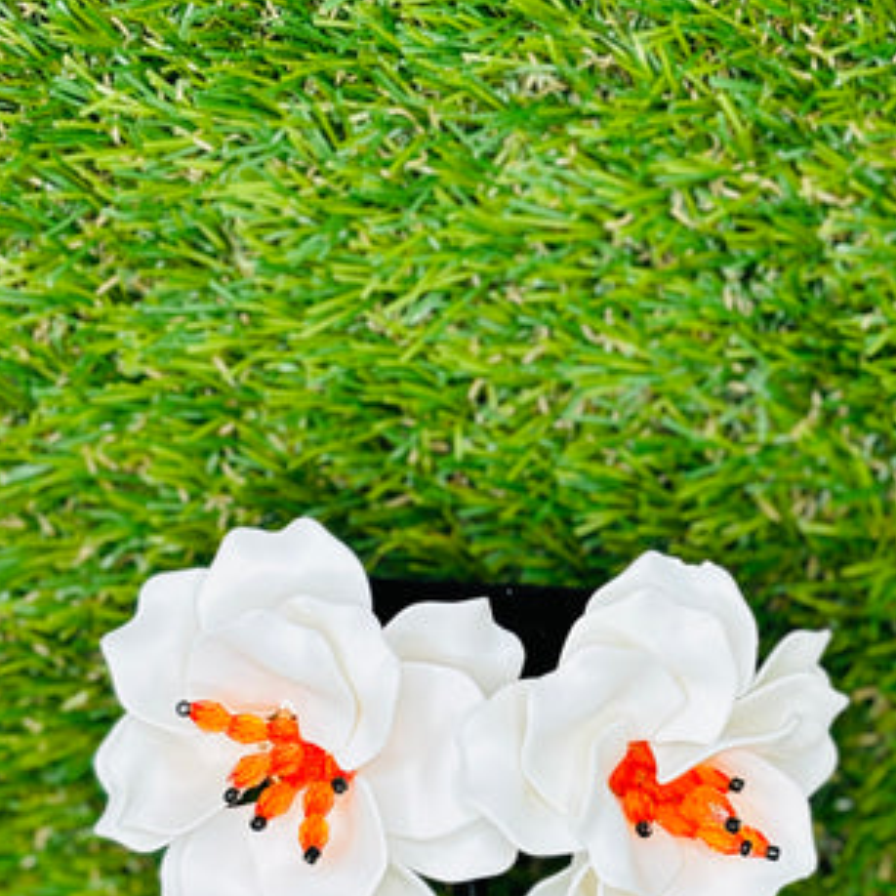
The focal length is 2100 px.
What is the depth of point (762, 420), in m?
0.365
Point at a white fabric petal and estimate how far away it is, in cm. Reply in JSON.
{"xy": [276, 879], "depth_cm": 31.5}
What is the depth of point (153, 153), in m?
0.363
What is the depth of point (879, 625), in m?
0.370
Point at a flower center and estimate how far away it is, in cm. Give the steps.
Pixel: (276, 768)
Endpoints: (183, 701), (326, 821)
Size in the image = sqrt((326 - 183)^2 + (821 - 701)^2) = 187 px
Real size ≈ 2.8 cm
Distance from the camera = focal length * real size / size in the image = 2100 * 2.8 / 187 = 31.4 cm
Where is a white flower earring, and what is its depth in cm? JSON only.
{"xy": [297, 748], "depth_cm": 31.4}
